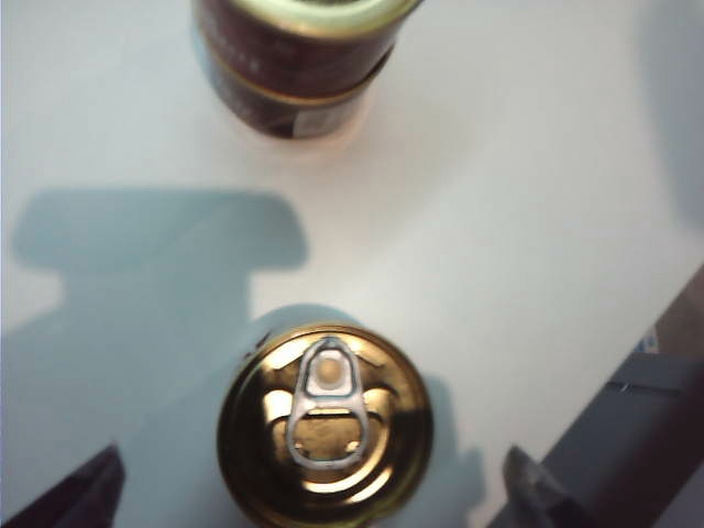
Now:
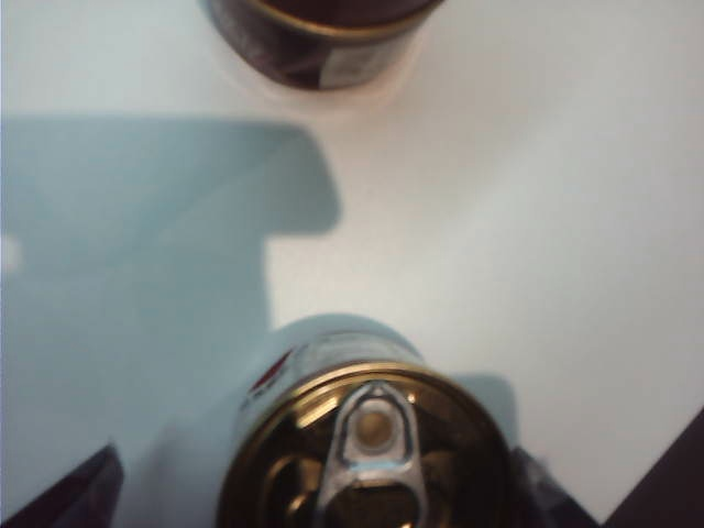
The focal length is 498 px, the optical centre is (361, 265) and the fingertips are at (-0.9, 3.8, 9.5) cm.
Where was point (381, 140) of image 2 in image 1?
[341, 175]
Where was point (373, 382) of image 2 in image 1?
[327, 338]
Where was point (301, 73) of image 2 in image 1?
[280, 126]
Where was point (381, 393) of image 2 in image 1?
[333, 345]
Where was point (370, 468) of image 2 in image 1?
[326, 398]
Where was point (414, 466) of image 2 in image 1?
[358, 398]
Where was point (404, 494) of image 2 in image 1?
[352, 419]
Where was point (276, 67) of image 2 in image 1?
[262, 122]
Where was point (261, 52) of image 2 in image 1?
[250, 112]
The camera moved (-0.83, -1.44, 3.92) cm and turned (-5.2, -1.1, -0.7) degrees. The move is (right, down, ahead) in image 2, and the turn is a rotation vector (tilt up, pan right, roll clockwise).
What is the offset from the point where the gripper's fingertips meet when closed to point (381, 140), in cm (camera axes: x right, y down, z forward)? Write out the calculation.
Match in image 1: (341, 175)
Lens distortion: small
Without the rotation = (341, 175) rotated by (5.2, 1.1, 0.7) degrees = (352, 127)
Parallax in x = 352 − 381 = -29 px
Pixels from centre = 352 − 361 = -9 px
Depth = (focal length × move right − pixels from centre × move ahead) / parallax = (498 × (-0.83) − (-9) × 3.92) / (-29) = (-413.34 − (-35.28)) / (-29) = -378.06 / (-29) = 13.0 cm
Right of the camera = (x − centre x) × depth / focal length = (381 − 361) × 13.0 / 498 = 0.5 cm
Down from the camera = (y − centre y) × depth / focal length = (140 − 265) × 13.0 / 498 = -3.3 cm
Offset = (right, down, depth) − fingertips = (0.5, -3.3, 13.0) − (-0.9, 3.8, 9.5) = (1.4, -7.1, 3.5) cm
Between the fingers? no
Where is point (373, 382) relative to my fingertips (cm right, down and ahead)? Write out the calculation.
Match in image 1: (327, 338)
Lens distortion: small
Without the rotation = (327, 338) rotated by (5.2, 1.1, 0.7) degrees = (336, 292)
Parallax in y = 292 − 382 = -90 px
Pixels from centre = 292 − 265 = 27 px
Depth = (focal length × move down − pixels from centre × move ahead) / parallax = (498 × (-1.44) − 27 × 3.92) / (-90) = (-717.12 − 105.84) / (-90) = -822.96 / (-90) = 9.1 cm
Right of the camera = (x − centre x) × depth / focal length = (373 − 361) × 9.1 / 498 = 0.2 cm
Down from the camera = (y − centre y) × depth / focal length = (382 − 265) × 9.1 / 498 = 2.1 cm
Offset = (right, down, depth) − fingertips = (0.2, 2.1, 9.1) − (-0.9, 3.8, 9.5) = (1.1, -1.7, -0.4) cm
Between the fingers? maybe
